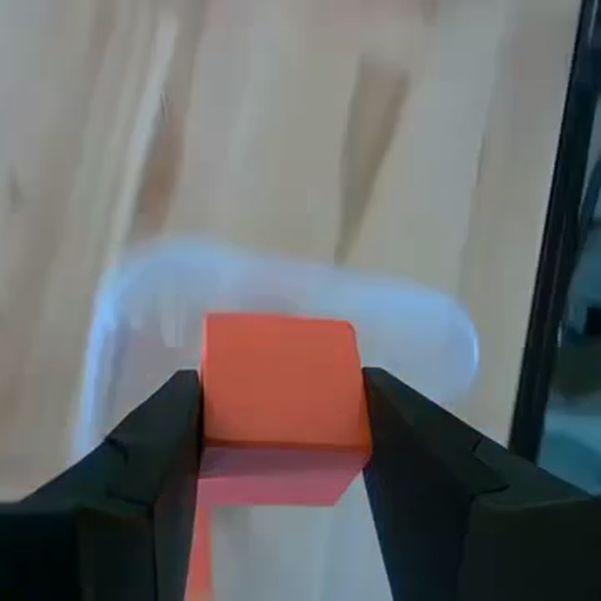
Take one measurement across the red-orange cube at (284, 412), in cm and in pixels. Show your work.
Actual span ≈ 3.7 cm
Edge pixels: (284, 316), (284, 505)
Span in pixels = 505 - 316 = 189 px
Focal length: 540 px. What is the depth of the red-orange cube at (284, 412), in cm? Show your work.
Depth = focal length × actual span / span in pixels = 540 × 3.7 / 189 = 10.6 cm
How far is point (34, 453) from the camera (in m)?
0.234
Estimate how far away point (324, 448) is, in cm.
9.1
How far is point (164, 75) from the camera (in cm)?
25.6
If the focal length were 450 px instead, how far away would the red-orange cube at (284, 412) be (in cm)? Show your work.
Depth = focal length × actual span / span in pixels = 450 × 3.7 / 189 = 8.8 cm
